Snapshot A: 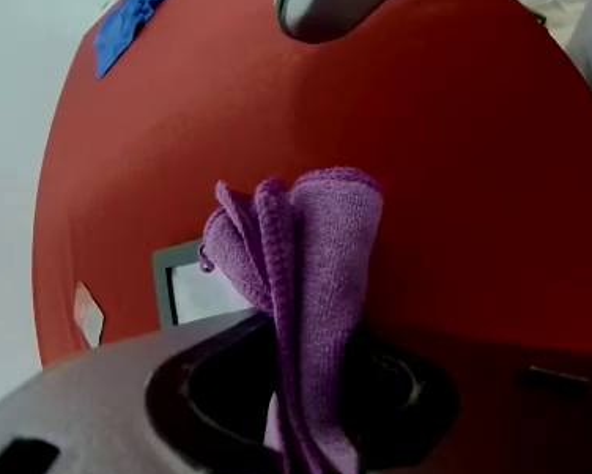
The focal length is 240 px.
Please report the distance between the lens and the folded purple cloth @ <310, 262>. 8.8 centimetres
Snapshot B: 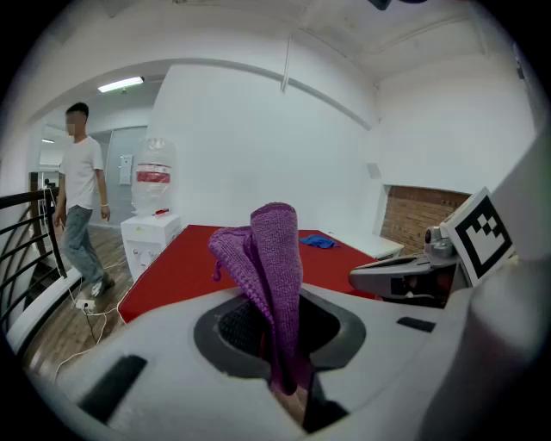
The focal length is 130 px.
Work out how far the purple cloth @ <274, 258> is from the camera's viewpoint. 7.7 centimetres
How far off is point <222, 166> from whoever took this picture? 89.3 centimetres
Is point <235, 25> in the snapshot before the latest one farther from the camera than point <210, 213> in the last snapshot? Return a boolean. false
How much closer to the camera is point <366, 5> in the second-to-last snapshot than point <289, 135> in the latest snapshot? 96.3 centimetres
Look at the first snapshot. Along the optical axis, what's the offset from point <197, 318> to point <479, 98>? -5.3 centimetres
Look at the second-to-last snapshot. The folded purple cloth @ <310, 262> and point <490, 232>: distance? 10.5 centimetres
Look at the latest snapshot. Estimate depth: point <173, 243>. 58.5 centimetres
